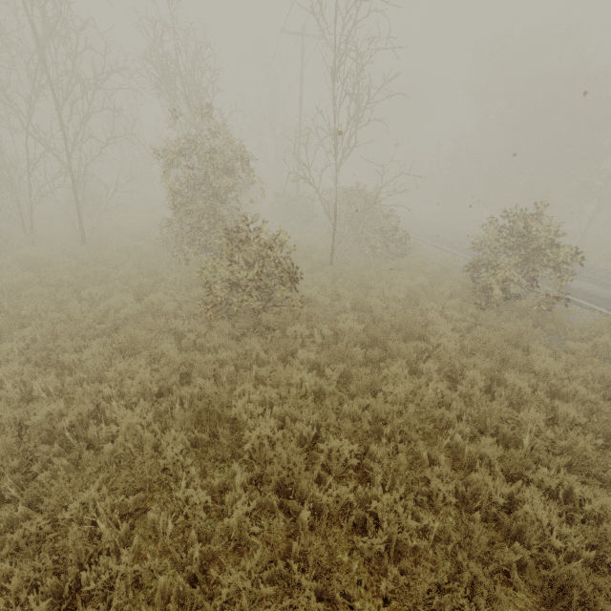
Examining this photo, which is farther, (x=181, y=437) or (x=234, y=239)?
(x=234, y=239)

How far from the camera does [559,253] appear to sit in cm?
918

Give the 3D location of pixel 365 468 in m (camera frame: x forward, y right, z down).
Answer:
(4.32, 0.84, 2.30)

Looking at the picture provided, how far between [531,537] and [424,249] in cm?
1654

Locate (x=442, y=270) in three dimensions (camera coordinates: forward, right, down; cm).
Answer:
(1391, 624, -159)

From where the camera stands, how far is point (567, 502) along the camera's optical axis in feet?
13.7

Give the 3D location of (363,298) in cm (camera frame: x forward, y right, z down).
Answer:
(922, 174, -22)

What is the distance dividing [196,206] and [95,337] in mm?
4661

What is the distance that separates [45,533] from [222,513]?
6.38ft

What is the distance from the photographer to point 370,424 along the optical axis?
524 cm

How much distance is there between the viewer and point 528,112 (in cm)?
2655

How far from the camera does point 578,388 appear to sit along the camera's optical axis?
5898 mm

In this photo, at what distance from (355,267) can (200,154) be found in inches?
263

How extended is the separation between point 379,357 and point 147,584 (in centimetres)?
536

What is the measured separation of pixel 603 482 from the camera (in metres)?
4.50

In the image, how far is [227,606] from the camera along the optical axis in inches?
112

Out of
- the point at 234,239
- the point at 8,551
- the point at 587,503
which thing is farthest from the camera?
the point at 234,239

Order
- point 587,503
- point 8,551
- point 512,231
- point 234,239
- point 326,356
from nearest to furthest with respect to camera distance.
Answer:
point 8,551 < point 587,503 < point 326,356 < point 234,239 < point 512,231

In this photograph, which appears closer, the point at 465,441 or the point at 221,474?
the point at 221,474

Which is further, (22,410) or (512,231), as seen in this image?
(512,231)

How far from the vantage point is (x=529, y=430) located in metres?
4.61

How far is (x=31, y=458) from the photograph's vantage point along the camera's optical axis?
4258 mm

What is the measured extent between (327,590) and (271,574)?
588 millimetres
